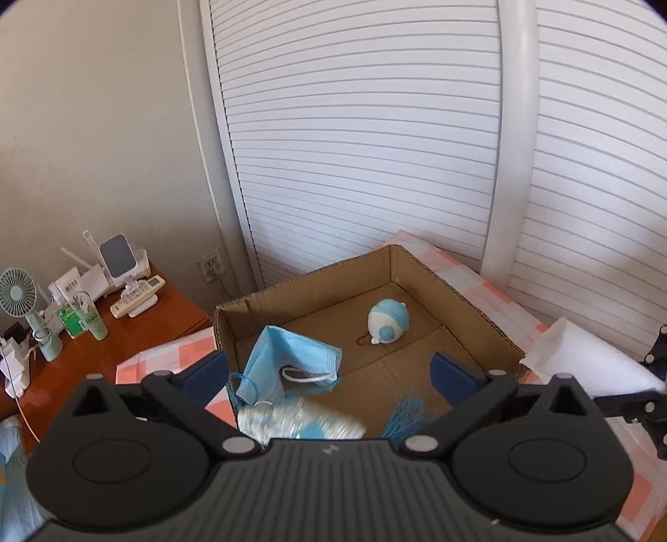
Toward the blue face mask: must the round blue-white toy shift left or right in the frame?
=> left
I'm curious, is the round blue-white toy narrower than 3cm? (yes/no)
=> no
